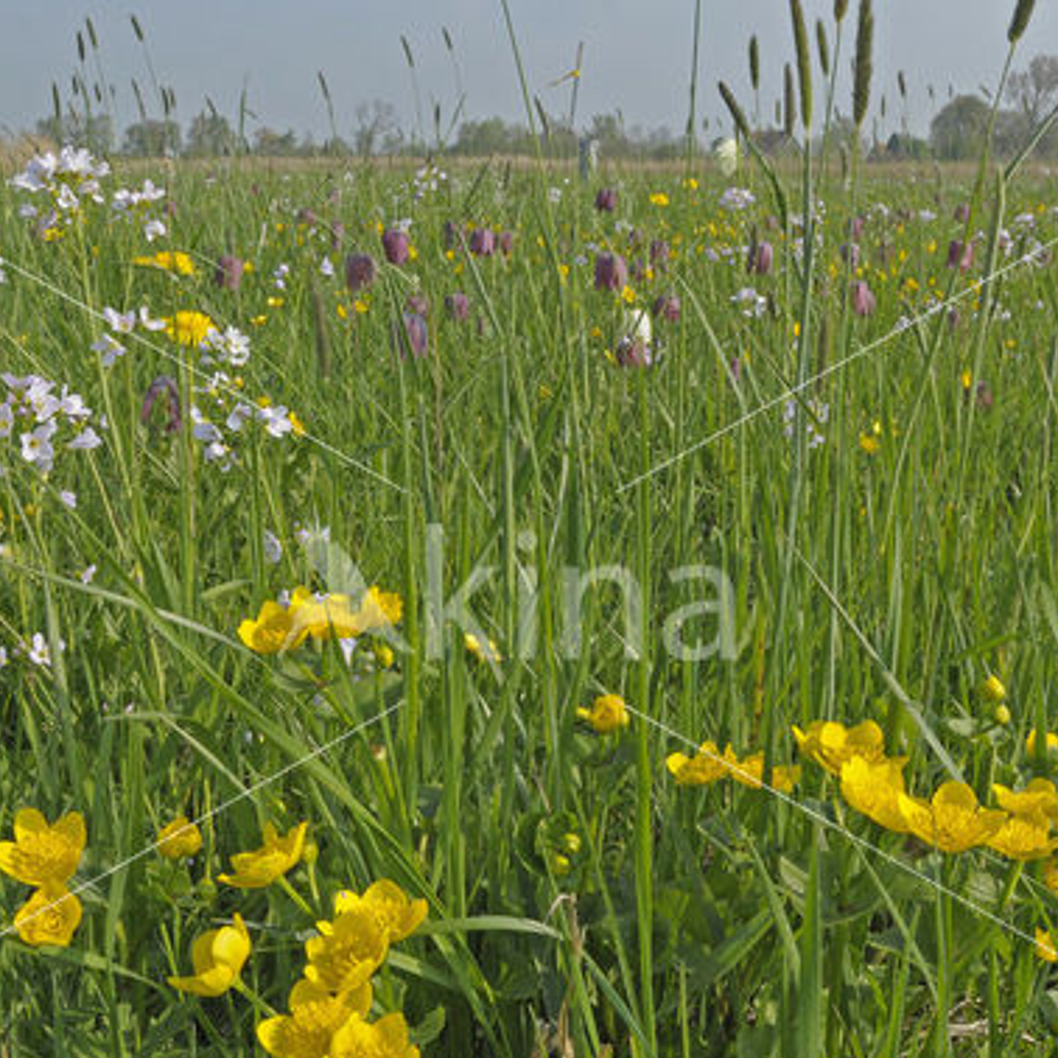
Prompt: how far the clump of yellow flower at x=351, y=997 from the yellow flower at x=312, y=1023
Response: about 0.6 inches

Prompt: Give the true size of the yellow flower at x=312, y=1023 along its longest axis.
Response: about 1.6 inches

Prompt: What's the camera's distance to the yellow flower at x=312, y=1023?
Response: about 23.0 inches

